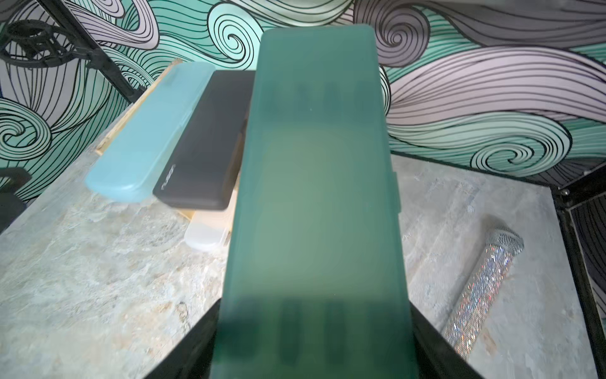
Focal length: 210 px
Question: Give me the direct distance from the point at <257, 118> to the dark green case near <321, 196>. No need to be exact. Spell it out.
Answer: Fifty-three millimetres

Question: Tell me the distance from the viewpoint to the dark green case near <321, 196>. No need to be exact. Spell it out.
Answer: Ninety-nine millimetres

Question: How far into the scene is the point at <146, 344>, counting from the camera? No need to be exact. Spell it out.
Answer: Three hundred fifty-two millimetres

